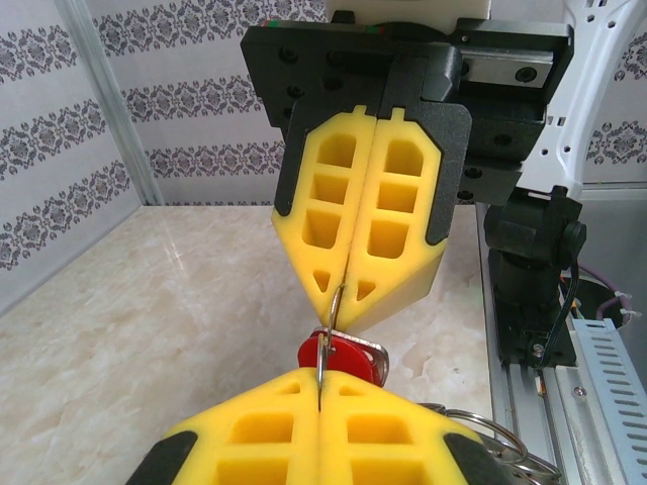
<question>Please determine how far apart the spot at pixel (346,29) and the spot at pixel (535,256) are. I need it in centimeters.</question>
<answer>33.9 cm</answer>
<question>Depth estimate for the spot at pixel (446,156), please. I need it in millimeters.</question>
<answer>110 mm</answer>
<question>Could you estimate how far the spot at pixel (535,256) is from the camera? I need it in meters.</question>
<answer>0.385 m</answer>
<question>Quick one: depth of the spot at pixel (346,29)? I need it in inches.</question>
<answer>5.0 in</answer>
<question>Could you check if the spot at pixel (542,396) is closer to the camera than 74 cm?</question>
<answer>Yes</answer>
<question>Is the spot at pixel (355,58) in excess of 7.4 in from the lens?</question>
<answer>No</answer>
